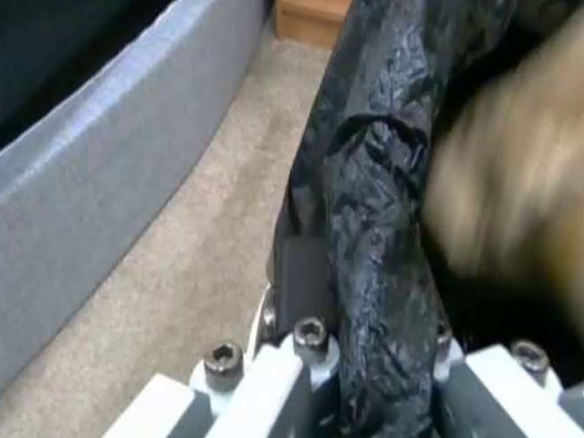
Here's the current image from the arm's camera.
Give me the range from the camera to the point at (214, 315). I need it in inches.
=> The depth is 23 in.
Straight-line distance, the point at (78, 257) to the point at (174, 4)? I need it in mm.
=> My estimate is 304 mm.
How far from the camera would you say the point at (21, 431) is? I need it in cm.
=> Its depth is about 48 cm.
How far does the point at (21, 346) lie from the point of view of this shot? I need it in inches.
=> Roughly 20 in.
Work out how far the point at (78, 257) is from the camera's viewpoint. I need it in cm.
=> Around 55 cm.
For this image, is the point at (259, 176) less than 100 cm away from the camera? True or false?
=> true
